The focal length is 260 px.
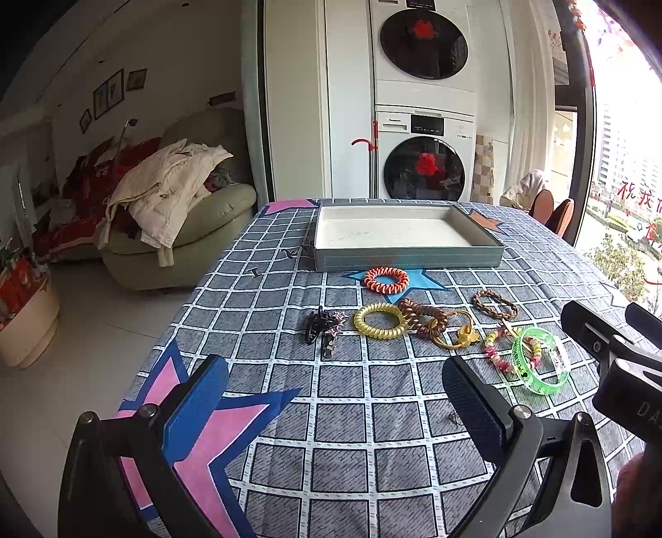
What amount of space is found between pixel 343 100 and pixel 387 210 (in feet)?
3.63

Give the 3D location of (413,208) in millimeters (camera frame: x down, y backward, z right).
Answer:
(-158, -508, 170)

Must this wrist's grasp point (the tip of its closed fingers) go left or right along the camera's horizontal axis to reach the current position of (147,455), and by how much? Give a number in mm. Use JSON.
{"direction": "left", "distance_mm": 51}

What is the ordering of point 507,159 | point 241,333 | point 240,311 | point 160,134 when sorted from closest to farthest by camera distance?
point 241,333, point 240,311, point 507,159, point 160,134

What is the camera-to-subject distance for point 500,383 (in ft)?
0.60

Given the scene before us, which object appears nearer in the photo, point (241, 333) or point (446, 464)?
point (446, 464)

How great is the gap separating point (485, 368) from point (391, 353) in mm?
94

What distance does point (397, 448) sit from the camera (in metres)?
0.15

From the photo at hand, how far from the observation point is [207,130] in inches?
50.62

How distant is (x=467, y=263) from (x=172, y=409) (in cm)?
38.2

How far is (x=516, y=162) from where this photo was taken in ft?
3.47

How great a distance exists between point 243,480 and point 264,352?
12.6 cm

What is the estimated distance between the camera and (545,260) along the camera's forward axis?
14.39 inches

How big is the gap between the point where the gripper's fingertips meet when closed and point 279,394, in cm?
9.7

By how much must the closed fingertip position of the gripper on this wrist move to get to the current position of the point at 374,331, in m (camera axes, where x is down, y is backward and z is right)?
(0.012, -0.113, 0.040)

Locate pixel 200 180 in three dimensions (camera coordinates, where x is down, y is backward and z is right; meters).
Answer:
(-0.488, -1.022, -0.632)

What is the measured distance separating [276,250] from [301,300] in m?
0.16

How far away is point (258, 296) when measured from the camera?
0.31 meters

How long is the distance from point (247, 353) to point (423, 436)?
17.7 centimetres

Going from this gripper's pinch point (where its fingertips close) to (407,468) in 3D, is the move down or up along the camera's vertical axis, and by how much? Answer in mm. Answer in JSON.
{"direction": "down", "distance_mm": 92}

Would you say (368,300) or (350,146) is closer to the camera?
(368,300)

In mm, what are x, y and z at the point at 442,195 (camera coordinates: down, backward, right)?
(-528, -1371, 654)

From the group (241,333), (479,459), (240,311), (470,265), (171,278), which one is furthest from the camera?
(171,278)

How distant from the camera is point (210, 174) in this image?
1.10m

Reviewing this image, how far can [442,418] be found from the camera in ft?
0.55

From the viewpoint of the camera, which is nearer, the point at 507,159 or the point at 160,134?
the point at 507,159

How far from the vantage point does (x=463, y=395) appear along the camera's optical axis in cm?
8.3
